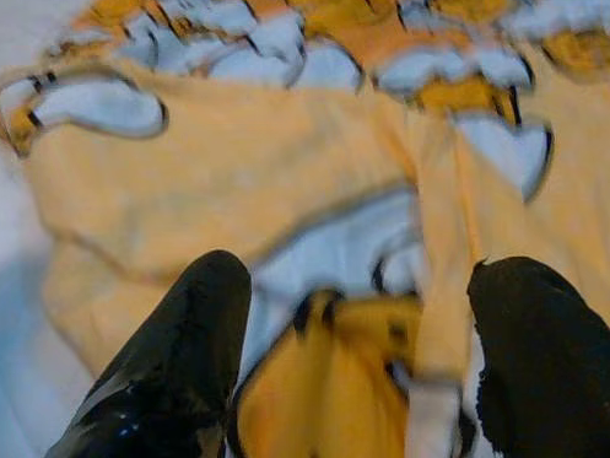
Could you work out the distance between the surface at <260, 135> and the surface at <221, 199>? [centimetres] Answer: 8.7
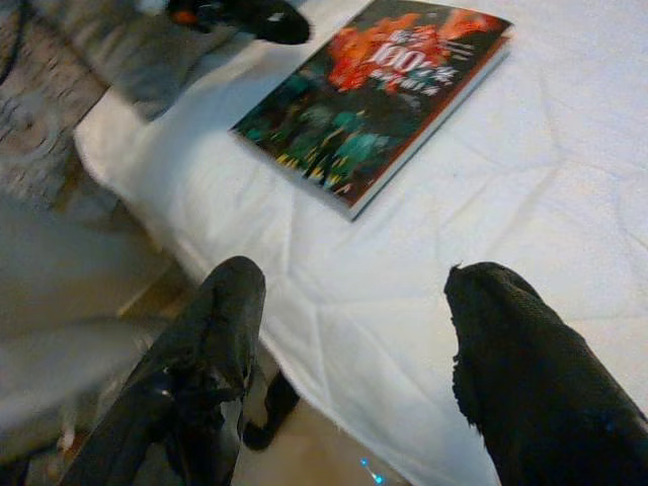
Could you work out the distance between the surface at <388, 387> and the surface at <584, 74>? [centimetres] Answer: 26.6
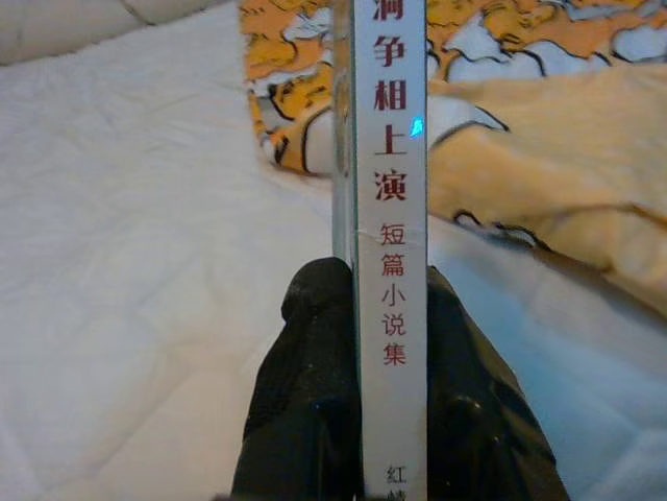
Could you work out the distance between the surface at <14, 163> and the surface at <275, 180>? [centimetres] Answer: 41.9
